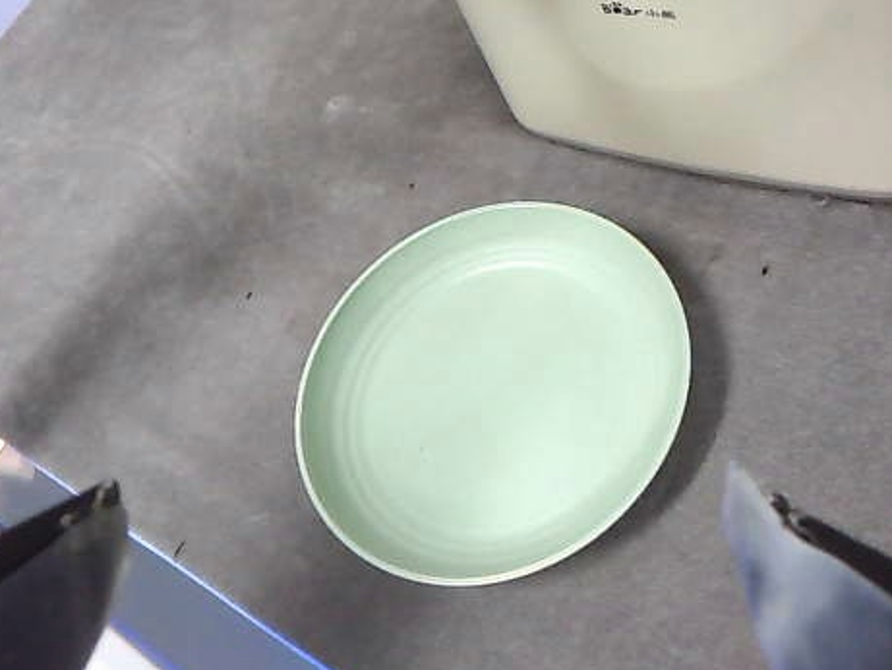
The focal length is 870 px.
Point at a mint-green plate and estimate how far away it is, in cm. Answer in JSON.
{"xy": [498, 388], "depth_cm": 42.9}
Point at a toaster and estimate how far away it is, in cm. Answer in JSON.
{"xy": [730, 47], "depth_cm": 34.0}
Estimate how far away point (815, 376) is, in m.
0.375
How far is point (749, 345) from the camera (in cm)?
39.3
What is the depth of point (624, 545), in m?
0.375
